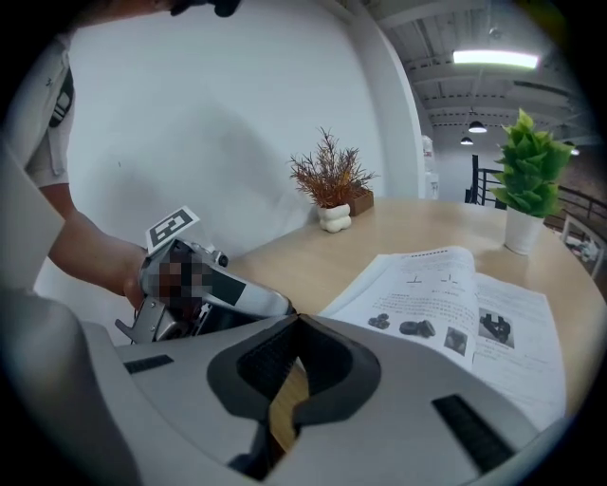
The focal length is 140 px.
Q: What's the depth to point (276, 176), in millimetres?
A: 488 mm
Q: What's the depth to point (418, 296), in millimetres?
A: 133 mm
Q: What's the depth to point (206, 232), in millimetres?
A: 383 mm
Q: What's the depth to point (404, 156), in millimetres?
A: 930 mm
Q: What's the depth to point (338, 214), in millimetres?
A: 429 mm
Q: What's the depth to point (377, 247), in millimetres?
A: 321 mm
